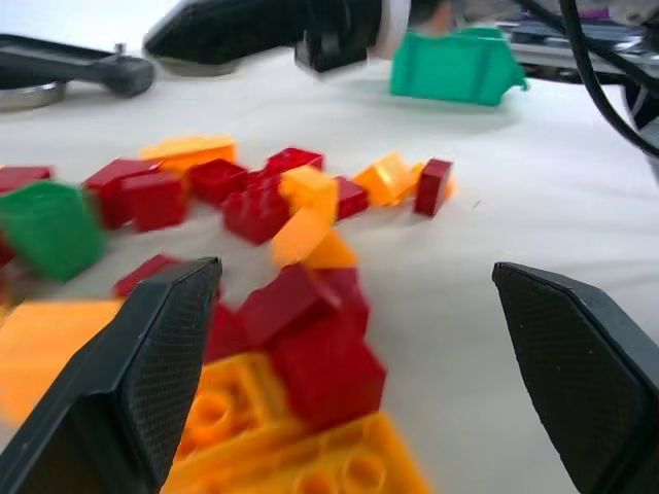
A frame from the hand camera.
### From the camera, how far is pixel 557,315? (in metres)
0.076 metres

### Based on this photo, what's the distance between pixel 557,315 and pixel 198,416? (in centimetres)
10.6 centimetres

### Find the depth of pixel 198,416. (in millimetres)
126 millimetres

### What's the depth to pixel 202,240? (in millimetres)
244 millimetres

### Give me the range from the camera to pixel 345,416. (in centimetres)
13.2 centimetres

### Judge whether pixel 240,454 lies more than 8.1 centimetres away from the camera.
Yep

